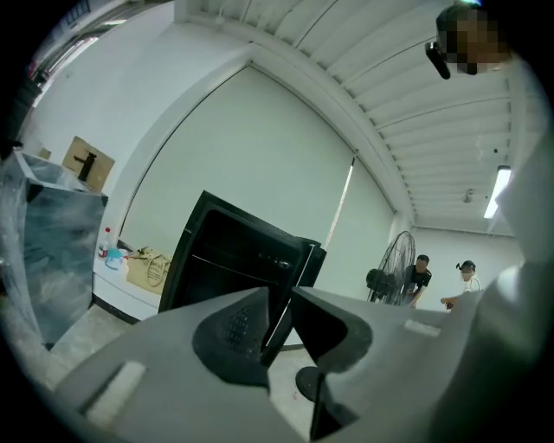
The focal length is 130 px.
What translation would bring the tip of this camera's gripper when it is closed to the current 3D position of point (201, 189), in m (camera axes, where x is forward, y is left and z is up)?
(0.703, 0.537, 0.277)

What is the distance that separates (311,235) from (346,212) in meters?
0.584

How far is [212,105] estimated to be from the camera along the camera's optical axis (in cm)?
79.7

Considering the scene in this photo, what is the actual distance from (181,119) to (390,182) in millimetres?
2748

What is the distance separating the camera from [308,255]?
0.399 metres

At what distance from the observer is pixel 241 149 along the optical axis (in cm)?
92.3

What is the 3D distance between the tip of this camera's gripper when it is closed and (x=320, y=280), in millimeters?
1391

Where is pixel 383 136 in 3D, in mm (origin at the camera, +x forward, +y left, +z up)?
(1249, -1385, 1116)

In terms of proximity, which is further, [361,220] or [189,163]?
[361,220]

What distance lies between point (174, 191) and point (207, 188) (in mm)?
226

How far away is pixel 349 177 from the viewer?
1.445m

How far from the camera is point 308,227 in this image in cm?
119.5

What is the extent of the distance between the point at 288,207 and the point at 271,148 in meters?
0.527

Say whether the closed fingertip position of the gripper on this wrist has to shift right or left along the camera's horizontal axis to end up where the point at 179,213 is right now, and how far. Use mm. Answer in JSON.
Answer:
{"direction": "left", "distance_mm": 654}

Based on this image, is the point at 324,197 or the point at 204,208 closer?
the point at 204,208

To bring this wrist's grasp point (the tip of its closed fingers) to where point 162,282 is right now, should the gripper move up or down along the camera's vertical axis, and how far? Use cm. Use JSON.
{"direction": "down", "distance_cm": 31.1}

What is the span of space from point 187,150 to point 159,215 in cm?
49.3

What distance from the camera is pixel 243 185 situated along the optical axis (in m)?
0.942

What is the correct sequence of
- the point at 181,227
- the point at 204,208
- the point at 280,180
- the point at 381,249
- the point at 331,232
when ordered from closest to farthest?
1. the point at 204,208
2. the point at 181,227
3. the point at 280,180
4. the point at 331,232
5. the point at 381,249

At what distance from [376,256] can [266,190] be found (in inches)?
81.29

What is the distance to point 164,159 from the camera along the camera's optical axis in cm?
69.6

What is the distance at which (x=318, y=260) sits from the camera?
0.384 meters

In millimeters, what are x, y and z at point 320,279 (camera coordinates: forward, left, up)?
(1286, -454, -615)

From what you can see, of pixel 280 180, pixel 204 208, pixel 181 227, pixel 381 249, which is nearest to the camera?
pixel 204 208

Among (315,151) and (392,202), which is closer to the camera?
(315,151)

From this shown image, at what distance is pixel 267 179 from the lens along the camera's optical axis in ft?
3.346

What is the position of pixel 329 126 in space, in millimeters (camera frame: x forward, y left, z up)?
(1311, -617, 1140)
